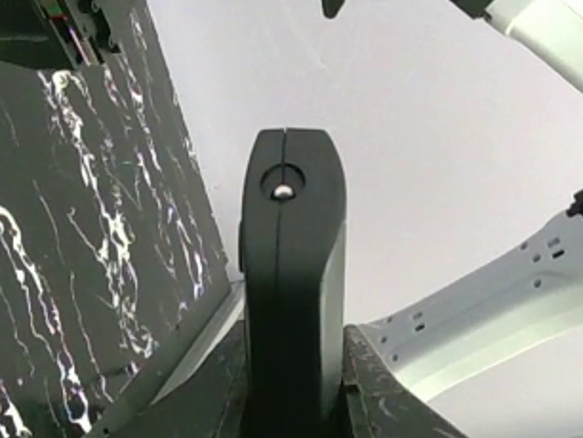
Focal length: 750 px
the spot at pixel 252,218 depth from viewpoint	9.3 centimetres
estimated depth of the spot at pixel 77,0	32.8 centimetres
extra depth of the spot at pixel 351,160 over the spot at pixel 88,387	38.3 centimetres
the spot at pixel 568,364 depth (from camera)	85.6 centimetres
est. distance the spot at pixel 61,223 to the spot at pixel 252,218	40.4 centimetres
